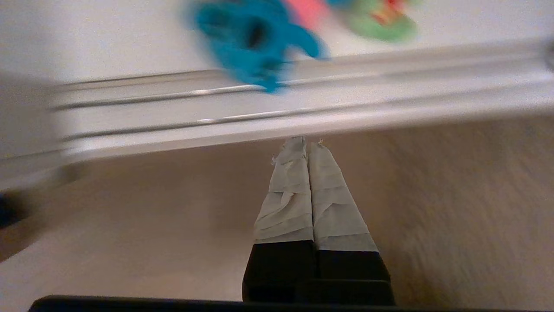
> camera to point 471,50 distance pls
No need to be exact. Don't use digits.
Forty-eight centimetres
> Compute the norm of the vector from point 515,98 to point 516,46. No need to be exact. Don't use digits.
Nine centimetres
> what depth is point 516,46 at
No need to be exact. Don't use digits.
Fifty centimetres
